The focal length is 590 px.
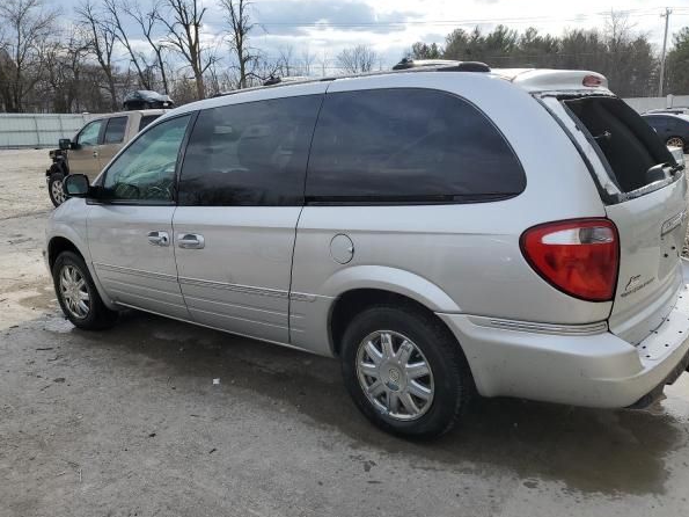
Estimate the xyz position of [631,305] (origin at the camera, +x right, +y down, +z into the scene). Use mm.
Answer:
(1308, 214, 2671)

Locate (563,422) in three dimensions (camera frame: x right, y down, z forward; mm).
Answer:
(1240, 928, 3317)

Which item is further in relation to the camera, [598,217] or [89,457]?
[89,457]

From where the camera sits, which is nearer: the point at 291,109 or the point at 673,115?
the point at 291,109

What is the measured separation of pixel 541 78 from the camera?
9.27 ft

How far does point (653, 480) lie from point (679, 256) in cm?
128

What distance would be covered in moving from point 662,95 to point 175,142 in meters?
64.7

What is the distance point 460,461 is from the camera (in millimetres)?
2983

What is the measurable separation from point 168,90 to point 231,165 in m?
52.1

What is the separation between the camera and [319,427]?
3.41 metres

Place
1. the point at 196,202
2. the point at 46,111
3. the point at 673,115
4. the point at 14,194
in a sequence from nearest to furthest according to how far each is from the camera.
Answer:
the point at 196,202 → the point at 14,194 → the point at 673,115 → the point at 46,111

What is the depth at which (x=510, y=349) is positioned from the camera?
8.54ft

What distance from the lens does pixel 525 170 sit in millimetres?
2520

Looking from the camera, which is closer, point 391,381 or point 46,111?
point 391,381

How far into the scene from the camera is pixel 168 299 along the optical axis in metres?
4.21

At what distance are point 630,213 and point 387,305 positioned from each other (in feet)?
3.96

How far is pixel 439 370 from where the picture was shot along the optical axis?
2.85 meters

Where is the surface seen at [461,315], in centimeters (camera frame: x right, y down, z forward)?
(54, 26, 269)

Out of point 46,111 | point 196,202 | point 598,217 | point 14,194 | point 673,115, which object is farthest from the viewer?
point 46,111

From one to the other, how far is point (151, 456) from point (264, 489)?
2.44ft

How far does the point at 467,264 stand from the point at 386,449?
116cm

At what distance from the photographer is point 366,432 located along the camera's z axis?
332 cm

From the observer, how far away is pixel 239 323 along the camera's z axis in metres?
3.82
